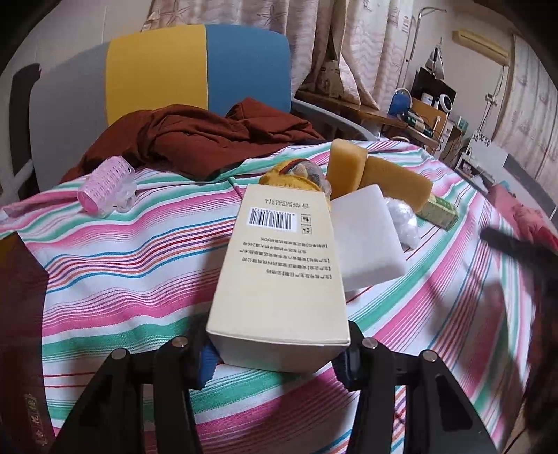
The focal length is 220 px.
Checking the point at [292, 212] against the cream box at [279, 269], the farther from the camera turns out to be the point at [292, 212].
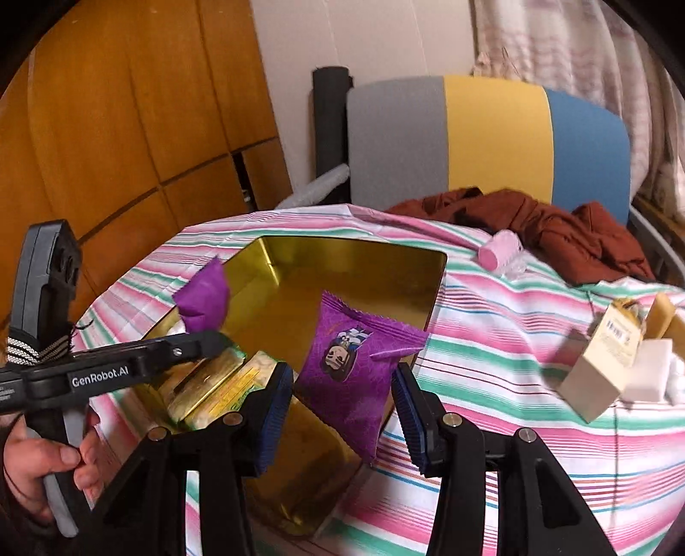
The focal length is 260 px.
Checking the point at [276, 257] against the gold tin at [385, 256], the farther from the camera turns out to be the point at [276, 257].
